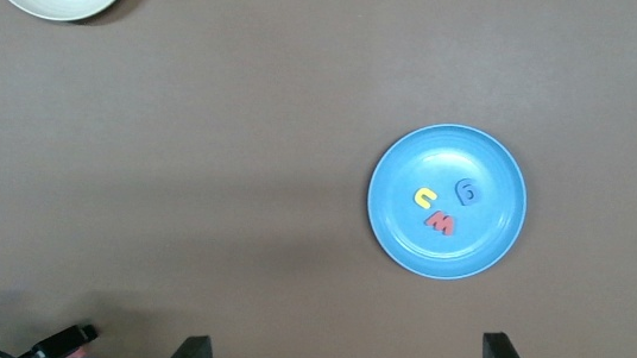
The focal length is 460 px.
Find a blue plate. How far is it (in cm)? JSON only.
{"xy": [446, 189], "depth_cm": 59.2}
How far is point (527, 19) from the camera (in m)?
0.573
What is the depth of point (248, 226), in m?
0.611
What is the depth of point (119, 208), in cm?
61.4
